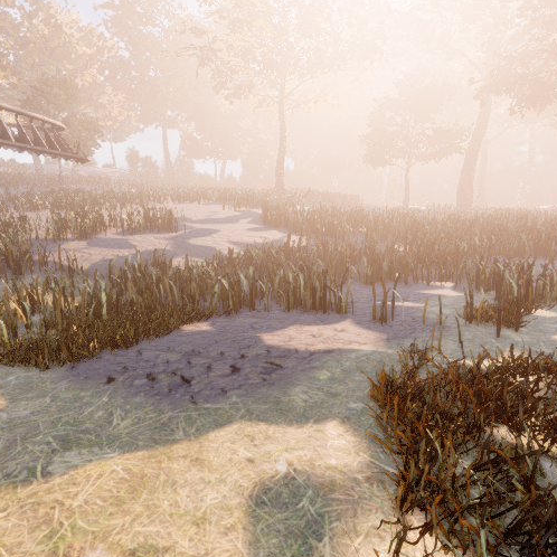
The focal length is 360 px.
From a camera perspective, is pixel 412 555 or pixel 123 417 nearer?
pixel 412 555

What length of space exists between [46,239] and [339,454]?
17350mm

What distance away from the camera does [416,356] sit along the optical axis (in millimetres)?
6469

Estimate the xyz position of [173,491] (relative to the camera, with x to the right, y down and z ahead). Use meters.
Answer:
(-0.97, 1.97, 3.22)

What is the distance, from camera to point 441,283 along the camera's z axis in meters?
13.1

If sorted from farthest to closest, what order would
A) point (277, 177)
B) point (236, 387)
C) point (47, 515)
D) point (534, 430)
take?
1. point (277, 177)
2. point (236, 387)
3. point (534, 430)
4. point (47, 515)

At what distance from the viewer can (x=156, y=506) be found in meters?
3.05

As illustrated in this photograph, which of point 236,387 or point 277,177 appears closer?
point 236,387

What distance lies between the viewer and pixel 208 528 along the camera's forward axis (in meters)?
2.84

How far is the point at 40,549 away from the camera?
2.60 metres

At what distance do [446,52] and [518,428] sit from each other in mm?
41611

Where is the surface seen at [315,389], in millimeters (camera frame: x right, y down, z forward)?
(527, 1620, 5210)

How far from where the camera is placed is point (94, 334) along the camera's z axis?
23.4 feet

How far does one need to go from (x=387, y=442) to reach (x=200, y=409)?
7.62ft

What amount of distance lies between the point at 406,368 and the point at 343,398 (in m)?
1.13

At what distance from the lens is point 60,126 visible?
1985 cm

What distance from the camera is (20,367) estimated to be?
6.17 m

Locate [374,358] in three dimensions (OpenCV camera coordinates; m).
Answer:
(1.66, 1.41, 6.39)

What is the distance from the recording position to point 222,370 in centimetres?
593

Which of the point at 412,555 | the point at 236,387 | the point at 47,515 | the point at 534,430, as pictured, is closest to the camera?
the point at 412,555

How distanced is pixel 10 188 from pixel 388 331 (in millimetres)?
45441

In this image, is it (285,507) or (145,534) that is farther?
(285,507)

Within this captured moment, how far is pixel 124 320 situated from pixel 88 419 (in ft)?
14.1
